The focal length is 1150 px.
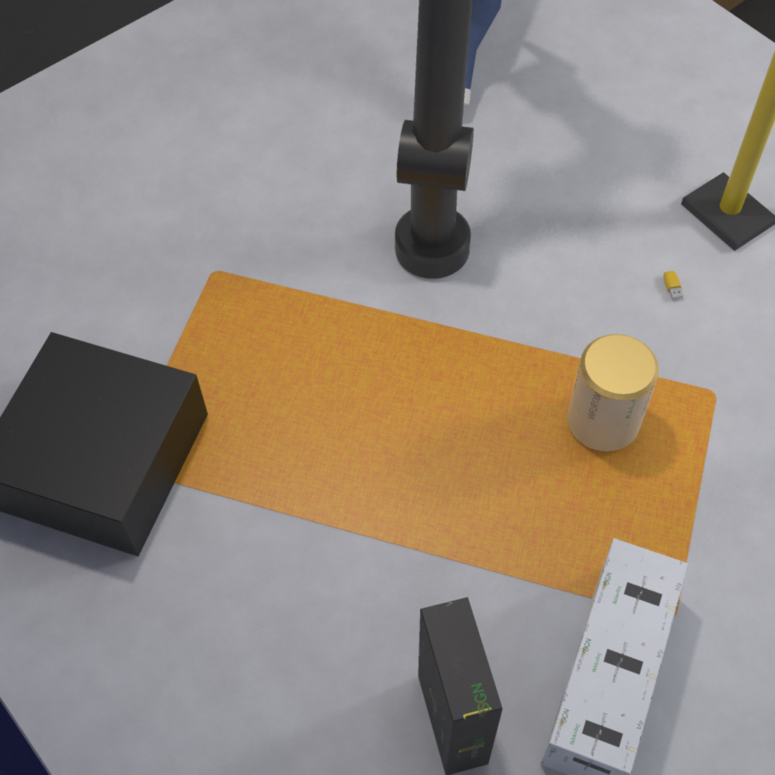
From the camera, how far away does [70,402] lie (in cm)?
110.9

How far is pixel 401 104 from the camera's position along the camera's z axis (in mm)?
1420

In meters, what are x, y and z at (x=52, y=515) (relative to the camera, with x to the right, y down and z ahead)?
(-0.318, 0.122, 1.092)

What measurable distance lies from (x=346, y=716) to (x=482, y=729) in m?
0.175

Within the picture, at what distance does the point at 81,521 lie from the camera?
3.532 feet

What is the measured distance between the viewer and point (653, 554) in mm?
1027

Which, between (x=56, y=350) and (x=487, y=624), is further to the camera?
(x=56, y=350)

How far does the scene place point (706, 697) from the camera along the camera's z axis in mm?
1033

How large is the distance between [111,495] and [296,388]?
0.785 ft

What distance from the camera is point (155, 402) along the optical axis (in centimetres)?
110.7

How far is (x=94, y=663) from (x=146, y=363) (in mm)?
288

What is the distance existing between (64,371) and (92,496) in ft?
0.469

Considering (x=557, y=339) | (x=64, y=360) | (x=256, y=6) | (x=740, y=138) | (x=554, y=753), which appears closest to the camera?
(x=554, y=753)

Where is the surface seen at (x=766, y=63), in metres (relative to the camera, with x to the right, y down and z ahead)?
(0.477, -0.408, 1.449)

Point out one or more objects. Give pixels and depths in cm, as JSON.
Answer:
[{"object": "box", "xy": [457, 686], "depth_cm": 86.6}]

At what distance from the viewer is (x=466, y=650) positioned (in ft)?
2.889

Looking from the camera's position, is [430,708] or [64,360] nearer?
[430,708]

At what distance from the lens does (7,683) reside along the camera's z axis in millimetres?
1048
